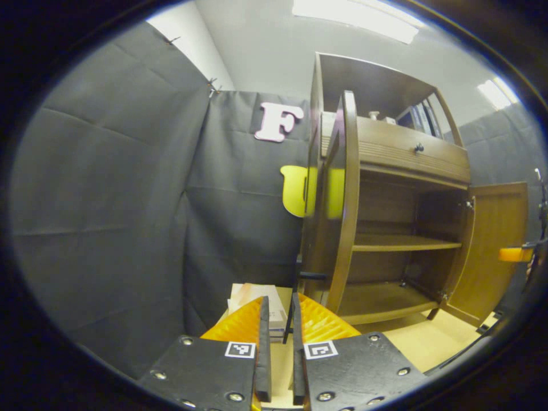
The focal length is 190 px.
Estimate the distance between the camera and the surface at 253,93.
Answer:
22.6 centimetres.
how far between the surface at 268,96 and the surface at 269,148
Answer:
10.0 centimetres.
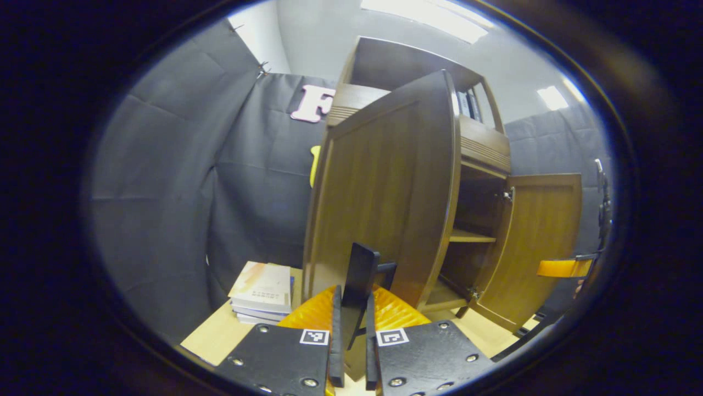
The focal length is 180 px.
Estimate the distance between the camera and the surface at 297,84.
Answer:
19.3 centimetres.
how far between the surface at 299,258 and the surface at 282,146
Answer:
16.2 centimetres.
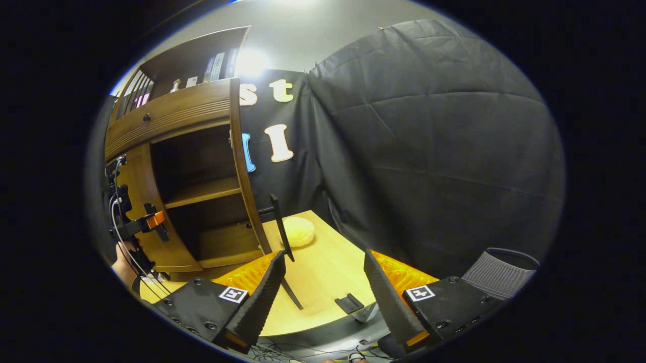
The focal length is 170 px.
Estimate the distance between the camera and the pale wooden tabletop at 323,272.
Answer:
48.8 centimetres.
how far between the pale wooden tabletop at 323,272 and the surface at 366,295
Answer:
18.0 centimetres.
